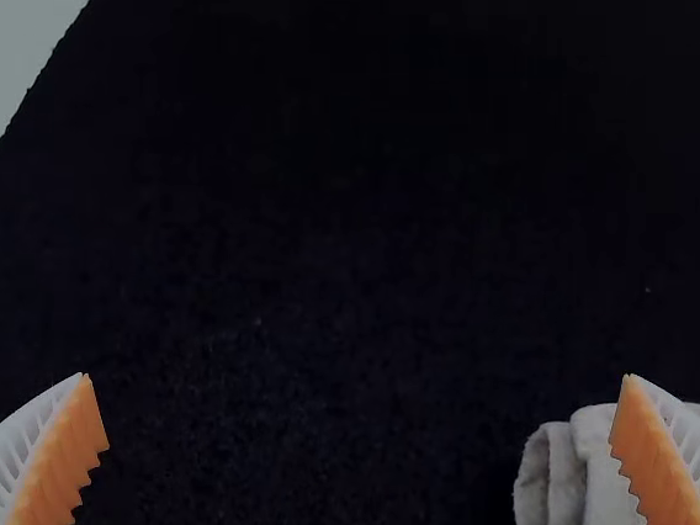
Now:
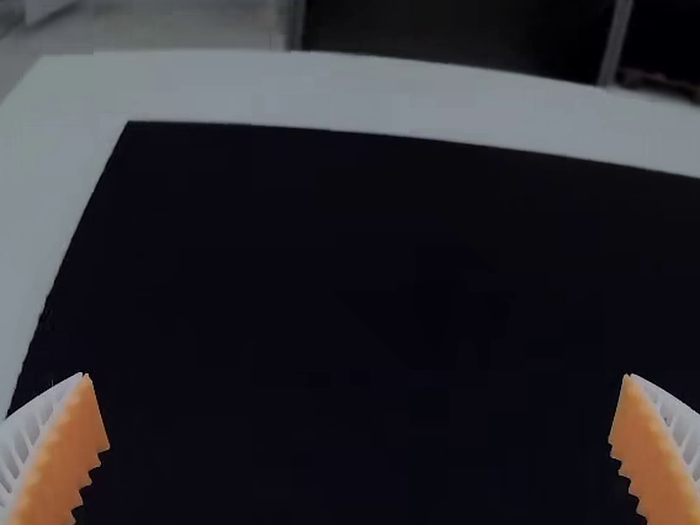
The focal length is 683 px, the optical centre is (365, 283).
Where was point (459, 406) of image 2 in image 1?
[604, 68]
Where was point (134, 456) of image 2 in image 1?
[221, 62]
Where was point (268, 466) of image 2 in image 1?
[387, 81]
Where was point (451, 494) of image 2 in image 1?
[602, 148]
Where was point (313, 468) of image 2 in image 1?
[443, 91]
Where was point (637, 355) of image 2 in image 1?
out of view
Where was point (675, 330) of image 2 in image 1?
out of view
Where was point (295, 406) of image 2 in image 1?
[422, 32]
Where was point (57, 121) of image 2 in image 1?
out of view
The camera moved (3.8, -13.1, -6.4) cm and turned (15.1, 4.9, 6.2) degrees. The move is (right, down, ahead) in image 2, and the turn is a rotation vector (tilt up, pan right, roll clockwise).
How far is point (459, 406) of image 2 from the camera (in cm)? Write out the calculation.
Same point in image 1: (604, 68)
Lens distortion: too large to triangulate
Depth by eye ≈ 48.4 cm
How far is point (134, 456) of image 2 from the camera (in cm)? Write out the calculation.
Same point in image 1: (221, 62)
Lens distortion: too large to triangulate
Depth by eye ≈ 41.6 cm
